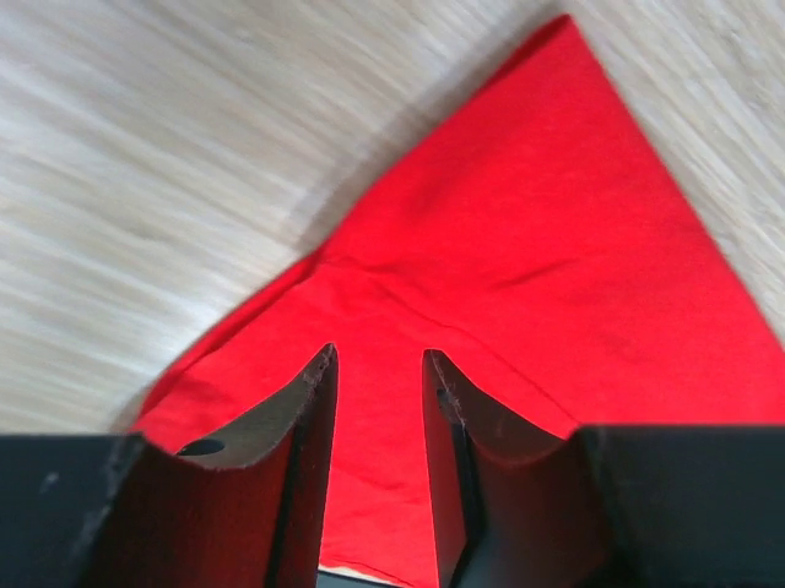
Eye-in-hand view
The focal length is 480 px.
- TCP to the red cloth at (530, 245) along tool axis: 0.07 meters
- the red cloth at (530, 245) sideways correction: 0.06 meters right
